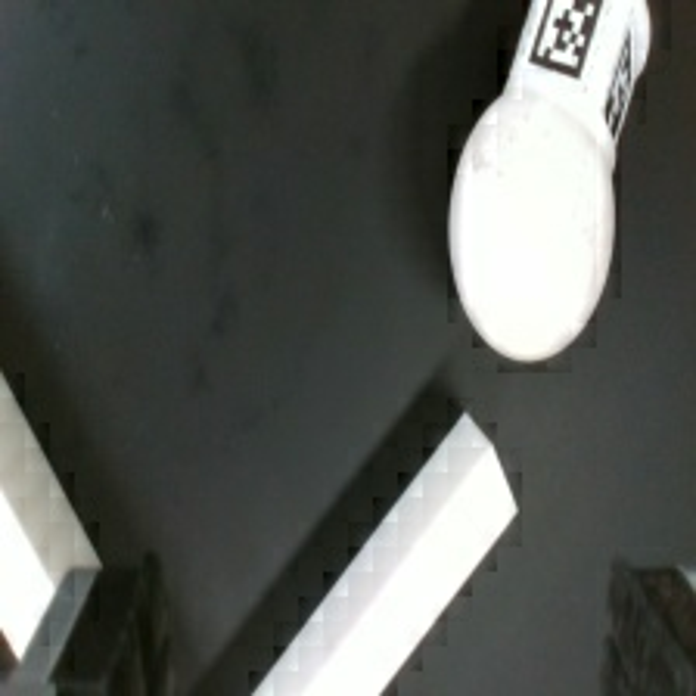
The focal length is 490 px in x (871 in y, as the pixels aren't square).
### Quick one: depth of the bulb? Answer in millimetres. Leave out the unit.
166

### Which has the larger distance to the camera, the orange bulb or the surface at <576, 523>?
No orange bulb visible

